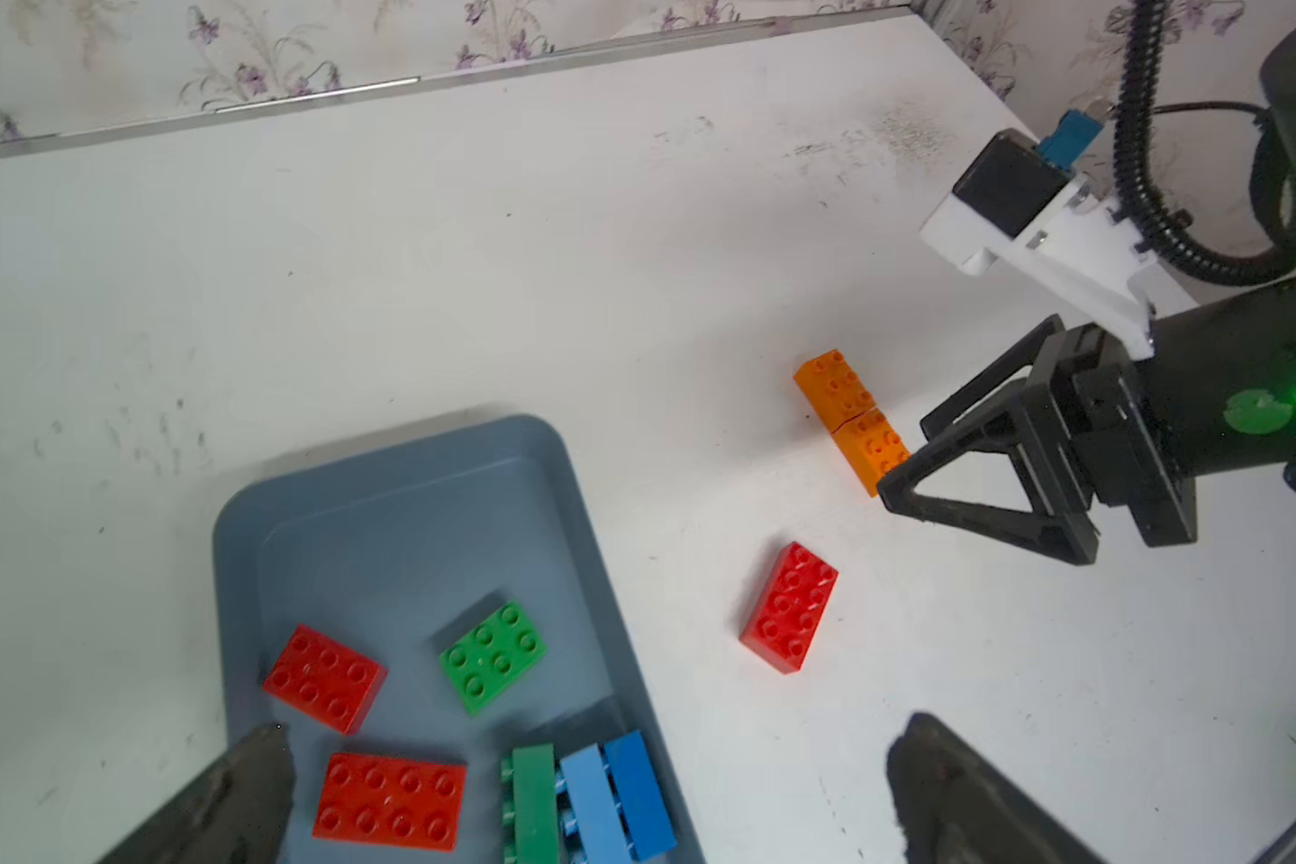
(1) If the orange lego brick at <827, 379> were moved to exactly where the red lego brick at <388, 800> is, would it look smaller in the photo?
Solution: No
(2) To swap the places of the red lego brick at <388, 800> and the orange lego brick at <827, 379>, which way in the image must the red lego brick at <388, 800> move, left or right?
Solution: Right
(3) Is `depth(the red lego brick at <388, 800>) - depth(the orange lego brick at <827, 379>)` positive or negative?
Solution: Negative
(4) With x counting up from the image's left edge, would assigning the green brick at <502, 646>'s x to the orange lego brick at <827, 379> by mistake give an x that is too large or too small?
Solution: Too small
(5) If a printed copy of the photo were rotated by 180 degrees once, where would the red lego brick at <388, 800> be, left or right?
Solution: Right
